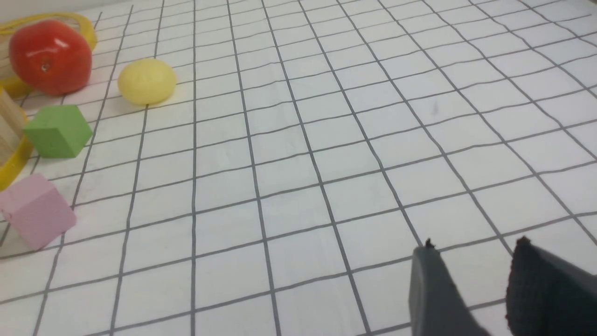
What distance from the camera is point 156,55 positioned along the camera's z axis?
52.6 centimetres

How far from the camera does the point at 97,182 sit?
1.180 feet

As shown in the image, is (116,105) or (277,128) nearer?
(277,128)

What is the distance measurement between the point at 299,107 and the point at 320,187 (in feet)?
0.37

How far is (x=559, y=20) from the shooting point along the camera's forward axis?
17.94 inches

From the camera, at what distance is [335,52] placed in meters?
0.47

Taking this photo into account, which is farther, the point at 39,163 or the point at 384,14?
the point at 384,14

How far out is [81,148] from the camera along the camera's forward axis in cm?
39.6

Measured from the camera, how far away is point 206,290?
26.6 cm

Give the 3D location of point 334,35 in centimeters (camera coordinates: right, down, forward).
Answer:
(3.2, -16.6, 50.1)

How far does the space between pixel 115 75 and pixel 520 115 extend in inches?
17.01

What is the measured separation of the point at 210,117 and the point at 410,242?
0.23 metres

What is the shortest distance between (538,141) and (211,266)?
0.26 metres

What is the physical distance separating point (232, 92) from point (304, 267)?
237 mm

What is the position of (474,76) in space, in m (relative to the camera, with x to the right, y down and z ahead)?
(0.157, -0.094, 0.400)

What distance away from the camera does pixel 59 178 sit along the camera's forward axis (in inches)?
14.56

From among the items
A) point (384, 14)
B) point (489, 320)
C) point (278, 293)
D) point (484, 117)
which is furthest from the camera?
point (384, 14)

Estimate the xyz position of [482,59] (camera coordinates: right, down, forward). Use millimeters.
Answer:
(173, -115, 419)

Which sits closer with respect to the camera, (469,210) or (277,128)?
(469,210)

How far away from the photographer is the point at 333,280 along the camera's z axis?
258 millimetres

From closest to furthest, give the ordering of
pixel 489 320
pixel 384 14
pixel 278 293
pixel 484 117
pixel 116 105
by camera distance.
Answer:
pixel 489 320
pixel 278 293
pixel 484 117
pixel 116 105
pixel 384 14

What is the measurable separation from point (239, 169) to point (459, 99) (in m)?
0.20

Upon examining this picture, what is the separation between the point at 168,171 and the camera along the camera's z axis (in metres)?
0.36
